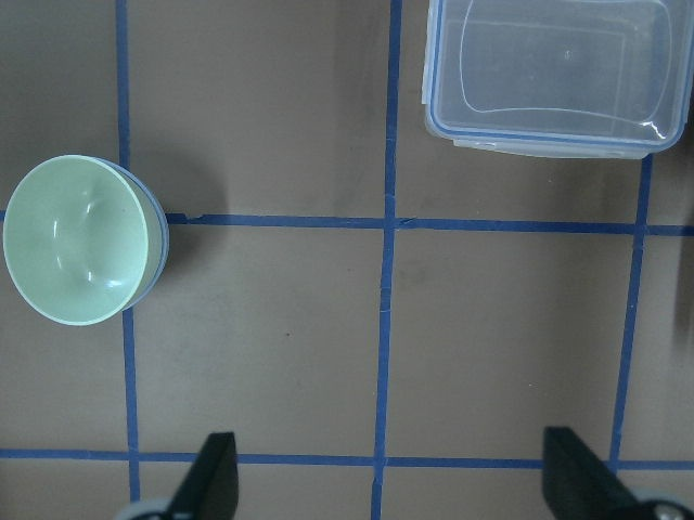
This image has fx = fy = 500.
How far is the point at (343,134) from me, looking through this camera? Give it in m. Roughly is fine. 0.46
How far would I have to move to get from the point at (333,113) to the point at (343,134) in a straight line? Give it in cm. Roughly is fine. 2
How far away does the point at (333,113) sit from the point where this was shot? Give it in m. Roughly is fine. 0.46
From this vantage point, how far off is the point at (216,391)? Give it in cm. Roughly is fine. 50
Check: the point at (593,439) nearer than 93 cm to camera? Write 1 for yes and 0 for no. 1
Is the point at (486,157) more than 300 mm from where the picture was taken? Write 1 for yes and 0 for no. 1
